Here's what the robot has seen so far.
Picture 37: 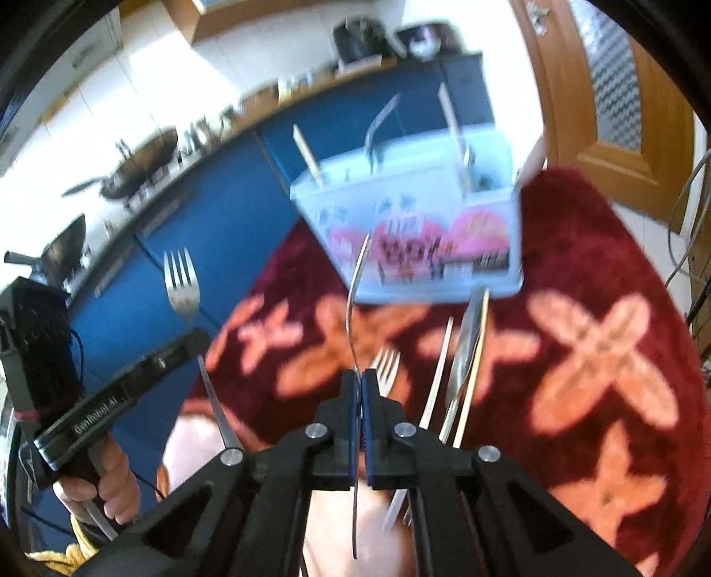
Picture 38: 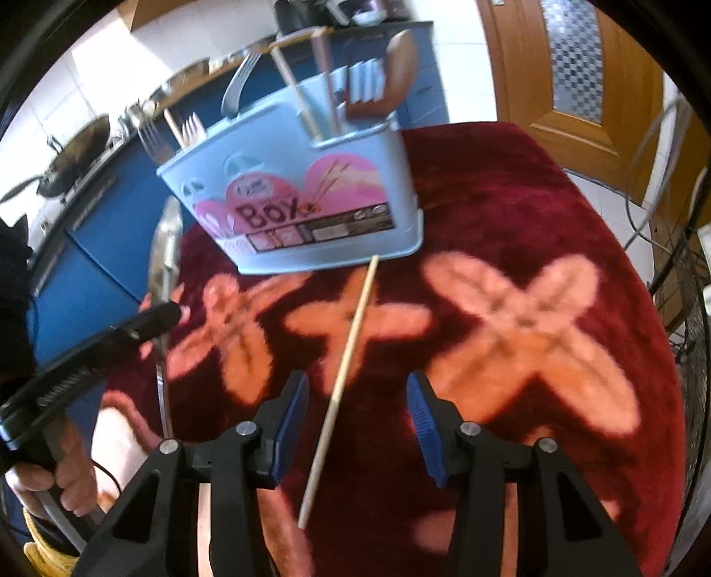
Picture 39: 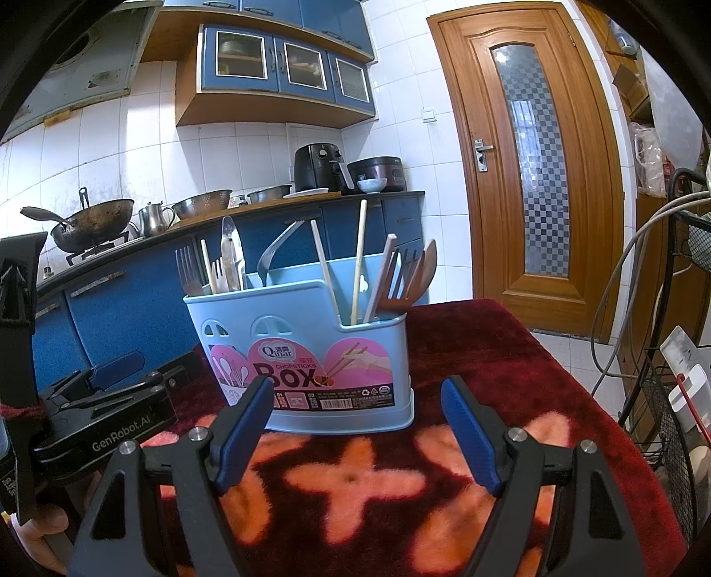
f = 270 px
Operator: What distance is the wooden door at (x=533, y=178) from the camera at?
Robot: 40.8in.
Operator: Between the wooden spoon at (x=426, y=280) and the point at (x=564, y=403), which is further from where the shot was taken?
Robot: The point at (x=564, y=403).
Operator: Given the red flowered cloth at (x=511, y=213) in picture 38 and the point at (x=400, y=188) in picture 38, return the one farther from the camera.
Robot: The red flowered cloth at (x=511, y=213) in picture 38.
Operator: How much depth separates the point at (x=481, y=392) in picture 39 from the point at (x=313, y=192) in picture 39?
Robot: 26.4in.
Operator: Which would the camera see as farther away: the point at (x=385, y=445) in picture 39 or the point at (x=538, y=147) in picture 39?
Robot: The point at (x=538, y=147) in picture 39.
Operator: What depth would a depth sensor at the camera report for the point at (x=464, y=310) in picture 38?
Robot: 6.5in.
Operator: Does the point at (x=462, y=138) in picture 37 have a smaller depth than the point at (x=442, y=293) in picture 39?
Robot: Yep.
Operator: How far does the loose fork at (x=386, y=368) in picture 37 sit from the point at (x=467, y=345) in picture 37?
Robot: 2.7in.
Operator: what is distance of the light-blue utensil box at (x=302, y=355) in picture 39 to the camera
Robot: 7.9in.
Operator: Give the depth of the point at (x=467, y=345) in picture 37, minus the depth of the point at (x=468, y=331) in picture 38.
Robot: 2.0in.
